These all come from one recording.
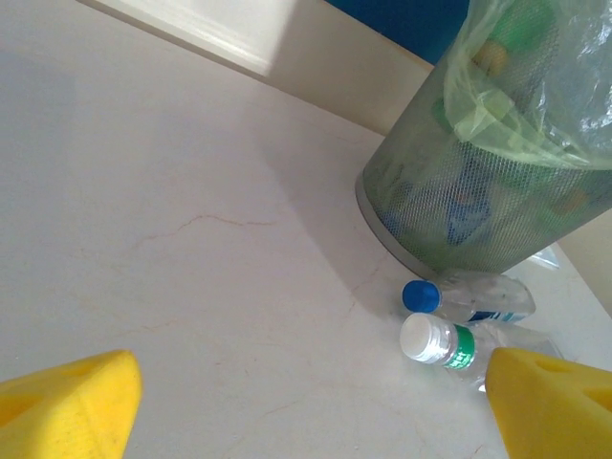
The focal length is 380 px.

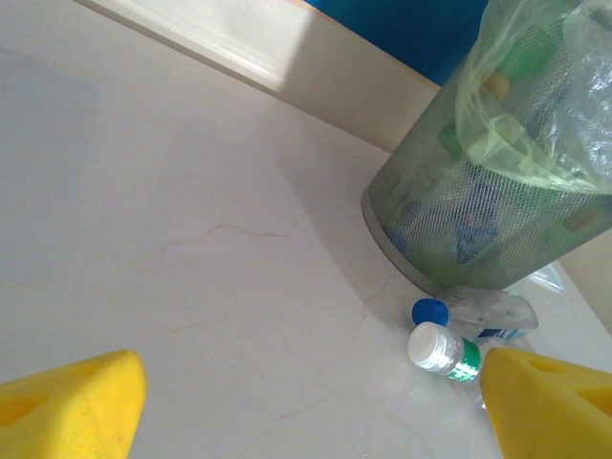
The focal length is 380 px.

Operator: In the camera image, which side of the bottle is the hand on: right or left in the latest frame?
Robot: left
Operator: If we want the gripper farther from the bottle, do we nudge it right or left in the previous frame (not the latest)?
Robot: left
